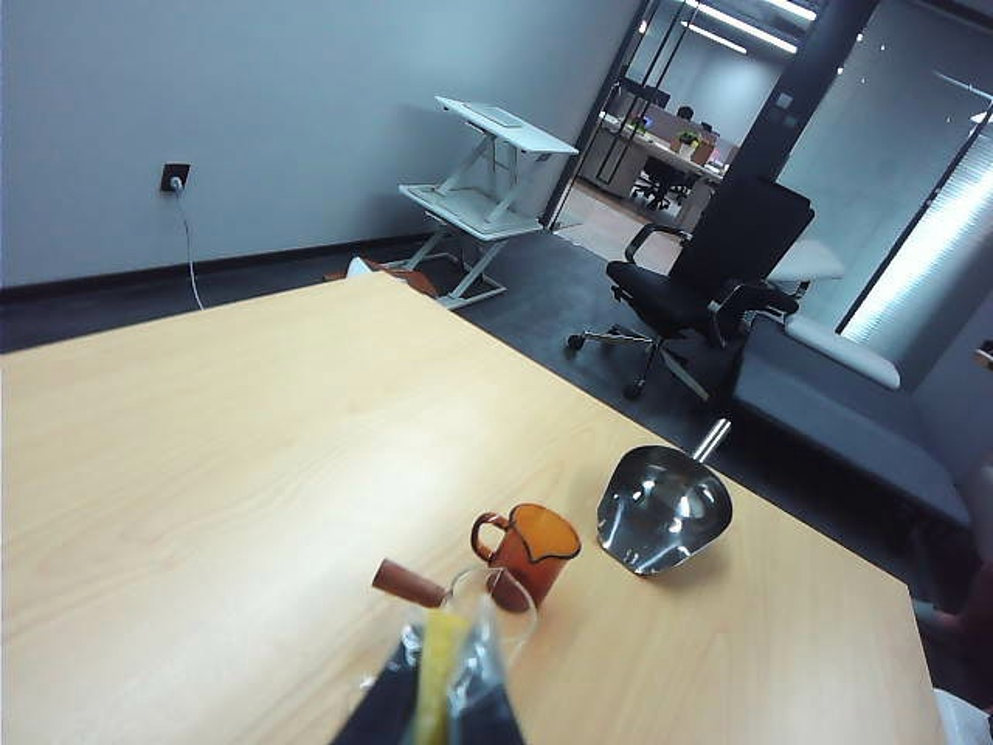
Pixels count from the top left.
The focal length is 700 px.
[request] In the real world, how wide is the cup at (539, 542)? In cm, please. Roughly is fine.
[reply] 7 cm.
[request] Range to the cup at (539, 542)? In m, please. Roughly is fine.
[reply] 0.52 m.
